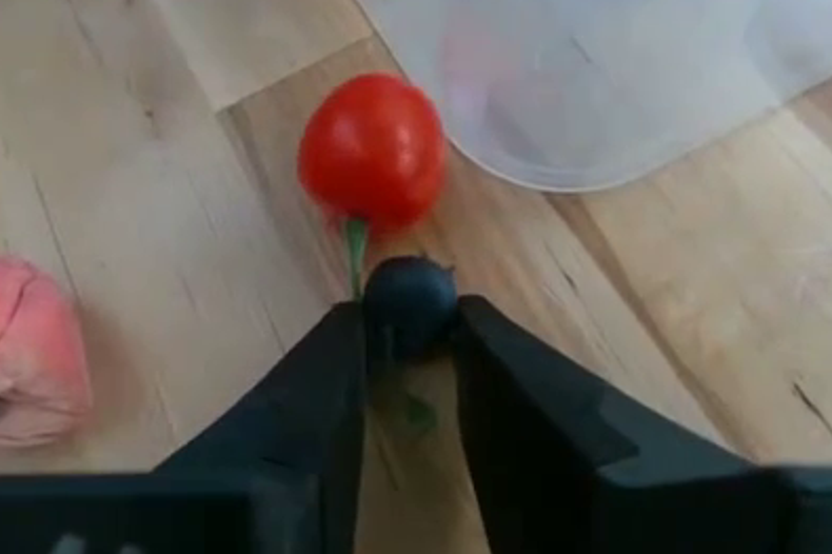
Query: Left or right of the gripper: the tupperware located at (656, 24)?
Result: Right, that's it.
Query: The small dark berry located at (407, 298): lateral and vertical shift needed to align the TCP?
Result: Roughly 0.1 in to the left and 0.3 in up.
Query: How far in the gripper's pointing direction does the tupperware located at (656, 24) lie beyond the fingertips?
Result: Estimated 1.5 in.
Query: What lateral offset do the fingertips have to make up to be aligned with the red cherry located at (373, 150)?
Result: Close to 0.3 in to the left.
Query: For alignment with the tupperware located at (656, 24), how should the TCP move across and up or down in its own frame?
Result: The sideways and vertical offset from the gripper's axis to the tupperware located at (656, 24) is 1.9 in to the right and 1.8 in up.
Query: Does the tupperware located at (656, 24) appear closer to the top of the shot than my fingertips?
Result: Yes.
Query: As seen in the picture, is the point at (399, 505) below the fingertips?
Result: Yes.
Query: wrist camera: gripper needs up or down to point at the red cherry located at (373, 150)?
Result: Up in the wrist-cam view.
